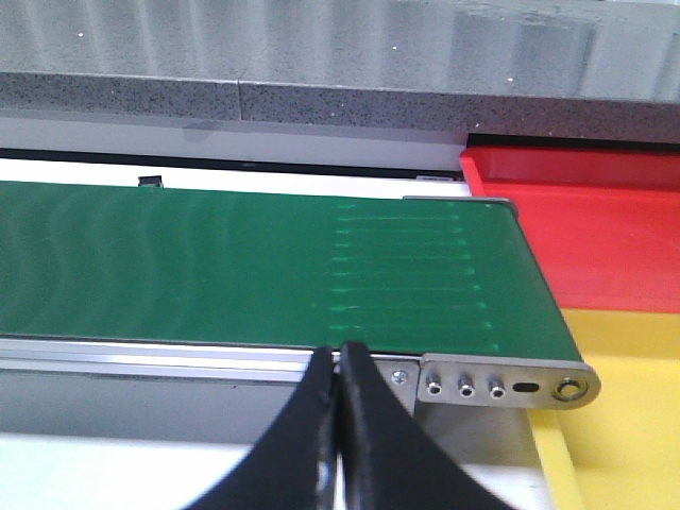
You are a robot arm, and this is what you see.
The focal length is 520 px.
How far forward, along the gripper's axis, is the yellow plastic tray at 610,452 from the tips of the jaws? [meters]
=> 0.125 m or so.
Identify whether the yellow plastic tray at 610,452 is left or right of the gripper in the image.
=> Right.
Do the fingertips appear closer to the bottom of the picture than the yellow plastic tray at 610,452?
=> No.
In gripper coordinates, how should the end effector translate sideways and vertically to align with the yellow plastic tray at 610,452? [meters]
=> To line the gripper up with the yellow plastic tray at 610,452 in its own frame, it should move 0.141 m to the right and 0.130 m down.
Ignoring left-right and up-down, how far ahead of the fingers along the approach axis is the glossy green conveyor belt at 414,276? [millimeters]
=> 168 mm.
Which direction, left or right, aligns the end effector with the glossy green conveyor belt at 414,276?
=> I'm going with right.
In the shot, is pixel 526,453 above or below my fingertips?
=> In the shot, pixel 526,453 is below the fingertips.
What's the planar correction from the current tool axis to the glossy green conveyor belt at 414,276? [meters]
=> Move the gripper 0.039 m to the right and 0.049 m down.
